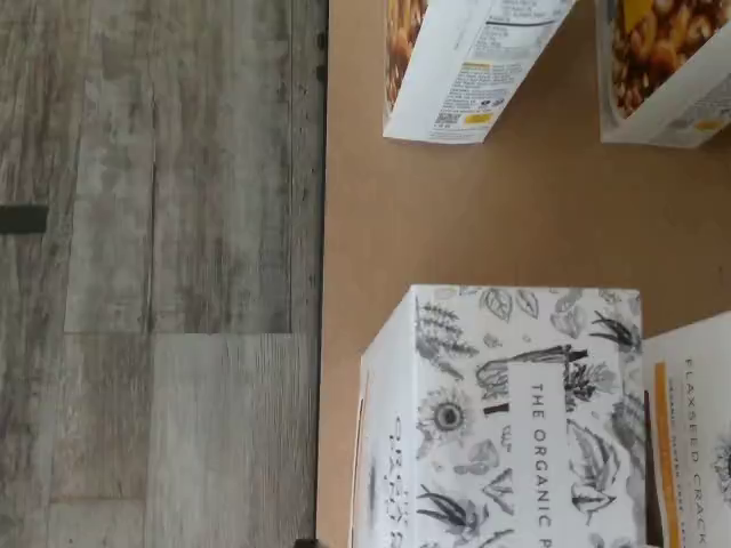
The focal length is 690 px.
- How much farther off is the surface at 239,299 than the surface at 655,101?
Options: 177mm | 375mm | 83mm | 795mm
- 83mm
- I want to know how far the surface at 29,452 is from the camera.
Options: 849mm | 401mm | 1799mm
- 401mm
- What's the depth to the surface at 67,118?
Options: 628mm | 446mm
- 446mm
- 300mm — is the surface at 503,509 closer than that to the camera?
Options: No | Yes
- Yes
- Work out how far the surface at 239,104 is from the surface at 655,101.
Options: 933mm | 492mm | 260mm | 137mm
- 260mm
